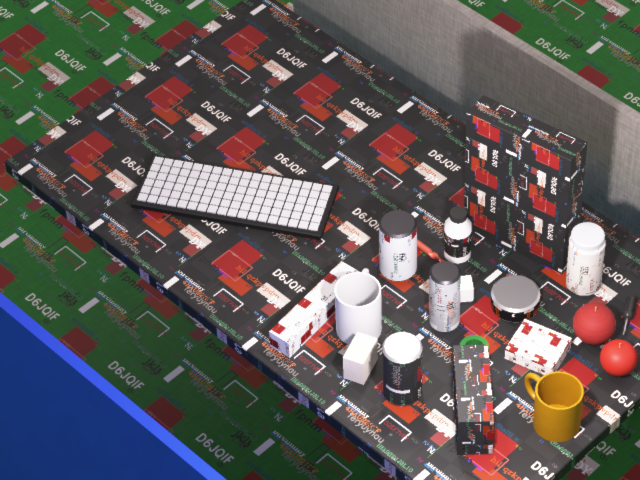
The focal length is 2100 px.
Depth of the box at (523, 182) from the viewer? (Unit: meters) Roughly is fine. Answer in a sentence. Along the camera's viewing axis, the box at (523, 182) is 3.6 metres out.
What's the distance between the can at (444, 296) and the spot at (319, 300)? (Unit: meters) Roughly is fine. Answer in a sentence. The real-world distance between the can at (444, 296) and the spot at (319, 300) is approximately 0.2 metres.
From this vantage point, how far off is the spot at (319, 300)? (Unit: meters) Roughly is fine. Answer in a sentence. The camera is separated from the spot at (319, 300) by 3.6 metres.
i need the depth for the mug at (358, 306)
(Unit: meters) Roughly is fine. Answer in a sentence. The camera is separated from the mug at (358, 306) by 3.5 metres.
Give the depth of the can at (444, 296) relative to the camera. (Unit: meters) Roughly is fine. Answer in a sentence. The camera's distance to the can at (444, 296) comes out to 3.5 metres.
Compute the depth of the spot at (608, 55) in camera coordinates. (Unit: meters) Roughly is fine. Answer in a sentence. From the viewpoint of this photo, the spot at (608, 55) is 4.9 metres away.
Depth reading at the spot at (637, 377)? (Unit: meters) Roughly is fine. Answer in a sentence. The camera's distance to the spot at (637, 377) comes out to 3.5 metres.
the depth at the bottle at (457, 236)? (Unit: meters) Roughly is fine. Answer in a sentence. Relative to the camera, the bottle at (457, 236) sits at a depth of 3.7 metres.
